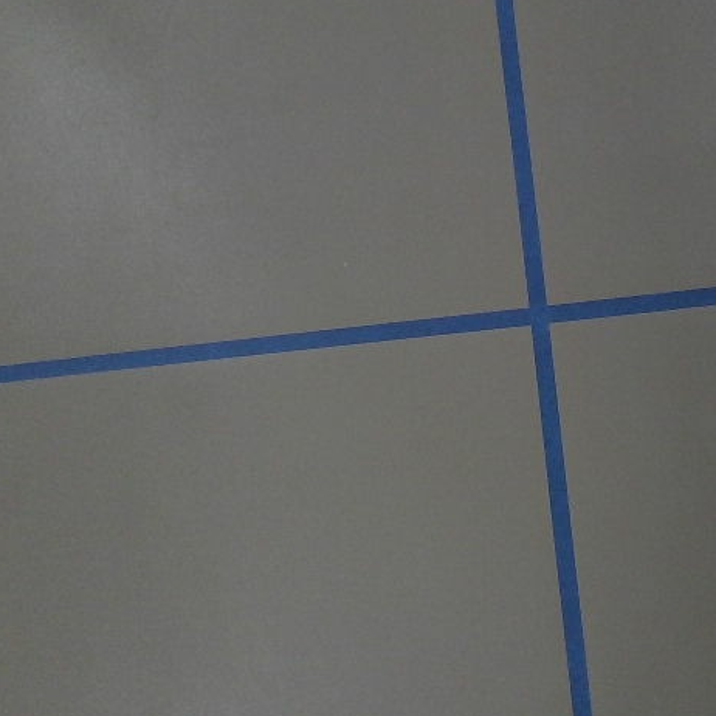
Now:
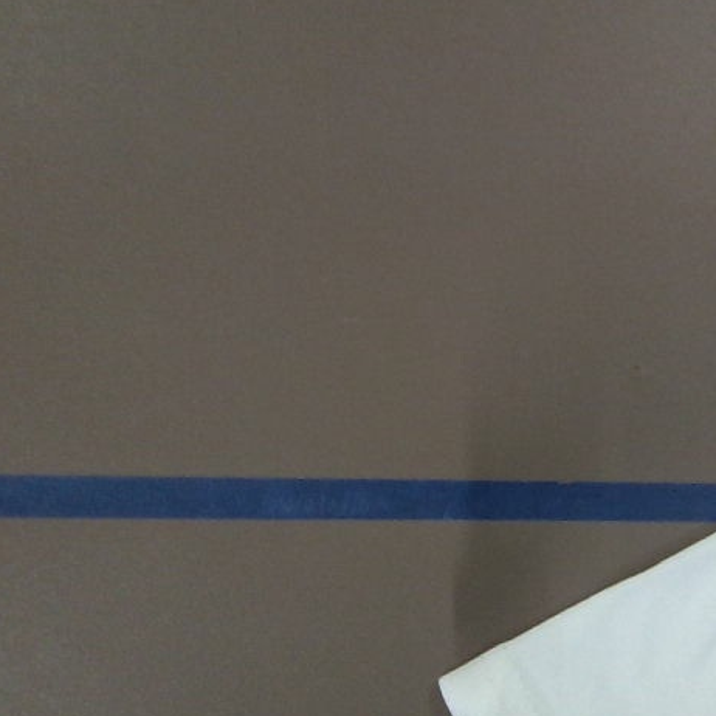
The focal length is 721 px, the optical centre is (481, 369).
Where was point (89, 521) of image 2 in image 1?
[677, 310]
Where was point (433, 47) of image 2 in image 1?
out of view
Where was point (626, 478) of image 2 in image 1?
out of view
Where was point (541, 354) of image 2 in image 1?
out of view
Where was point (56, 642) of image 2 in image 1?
[670, 363]
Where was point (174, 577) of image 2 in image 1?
out of view
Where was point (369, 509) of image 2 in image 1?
out of view
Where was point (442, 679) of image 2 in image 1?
out of view
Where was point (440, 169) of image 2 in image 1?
out of view
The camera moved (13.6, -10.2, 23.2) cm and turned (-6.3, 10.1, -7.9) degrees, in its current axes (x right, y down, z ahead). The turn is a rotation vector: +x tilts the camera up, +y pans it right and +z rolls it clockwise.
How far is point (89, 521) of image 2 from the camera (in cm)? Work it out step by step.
Match in image 1: (677, 310)
Lens distortion: small
Without the rotation = (677, 310) rotated by (6.3, -10.1, 7.9) degrees = (559, 251)
Shift in x = 559 - 89 = 470 px
Pixels from centre = 559 - 481 = 78 px
Depth = (focal length · move right - pixels from centre · move ahead) / shift = (721 · 13.6 - 78 · 23.2) / 470 = (9805.6 - 1809.6) / 470 = 7996 / 470 = 17.0 cm
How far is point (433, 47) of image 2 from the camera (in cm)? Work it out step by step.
Match in image 1: out of view, so can't triangulate
Estimated depth ≈ 17.5 cm
